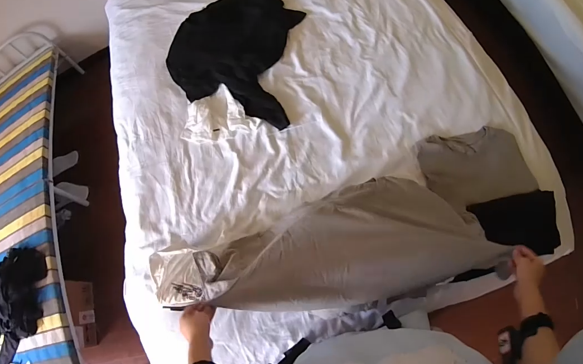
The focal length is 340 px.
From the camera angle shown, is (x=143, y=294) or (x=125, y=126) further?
(x=125, y=126)

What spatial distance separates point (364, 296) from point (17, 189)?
57.91 inches

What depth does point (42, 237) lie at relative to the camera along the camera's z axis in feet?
3.530

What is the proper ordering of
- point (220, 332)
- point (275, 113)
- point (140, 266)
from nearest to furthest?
point (220, 332)
point (140, 266)
point (275, 113)

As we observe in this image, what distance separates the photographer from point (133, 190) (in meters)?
0.894

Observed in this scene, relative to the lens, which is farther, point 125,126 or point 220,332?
point 125,126

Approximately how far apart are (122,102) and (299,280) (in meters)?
0.831

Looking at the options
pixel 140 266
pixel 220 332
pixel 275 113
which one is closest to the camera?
pixel 220 332

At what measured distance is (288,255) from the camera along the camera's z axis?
25.57 inches

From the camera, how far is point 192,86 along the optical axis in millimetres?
973

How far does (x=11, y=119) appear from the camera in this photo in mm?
1254

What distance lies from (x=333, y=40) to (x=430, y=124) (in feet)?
1.310

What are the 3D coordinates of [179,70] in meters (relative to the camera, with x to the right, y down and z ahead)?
(-0.341, -0.352, 0.978)

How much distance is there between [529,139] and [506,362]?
0.663 metres

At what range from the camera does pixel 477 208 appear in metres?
1.173

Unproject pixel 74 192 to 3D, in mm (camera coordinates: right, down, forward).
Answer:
(-1046, 25, 1422)

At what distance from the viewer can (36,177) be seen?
1172 mm

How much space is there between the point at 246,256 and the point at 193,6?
0.921m

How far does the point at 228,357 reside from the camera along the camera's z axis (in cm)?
70.5

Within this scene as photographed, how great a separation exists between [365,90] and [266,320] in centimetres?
66.1

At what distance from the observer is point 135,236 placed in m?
0.853

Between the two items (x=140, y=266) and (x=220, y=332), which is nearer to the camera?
(x=220, y=332)

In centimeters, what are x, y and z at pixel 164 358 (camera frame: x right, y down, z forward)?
(-32.9, 44.7, 75.1)
